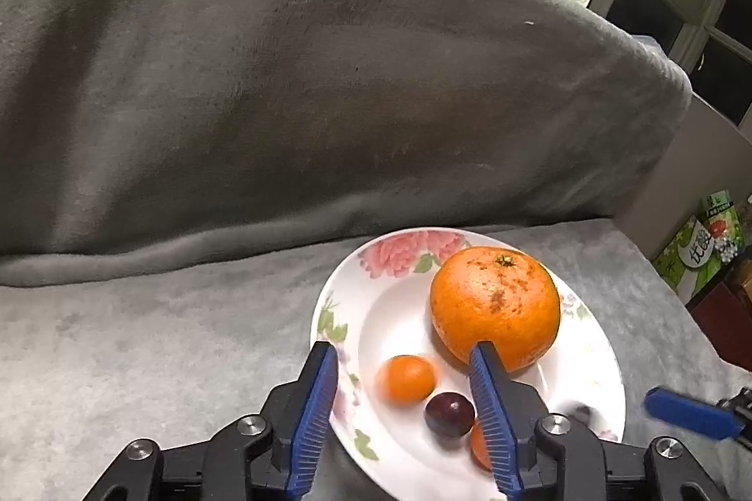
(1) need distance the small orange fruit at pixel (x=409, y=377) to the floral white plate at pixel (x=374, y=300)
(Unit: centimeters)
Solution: About 4.8 cm, straight-line.
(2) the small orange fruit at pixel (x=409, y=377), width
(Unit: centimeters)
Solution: It's about 2.6 cm across.
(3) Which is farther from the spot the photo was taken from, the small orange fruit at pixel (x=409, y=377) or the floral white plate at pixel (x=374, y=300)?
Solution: I'd go with the floral white plate.
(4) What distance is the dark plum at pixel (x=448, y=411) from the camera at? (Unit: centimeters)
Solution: Maybe 16.6 cm.
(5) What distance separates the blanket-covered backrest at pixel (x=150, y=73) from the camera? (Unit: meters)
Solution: The blanket-covered backrest at pixel (x=150, y=73) sits about 0.129 m away.
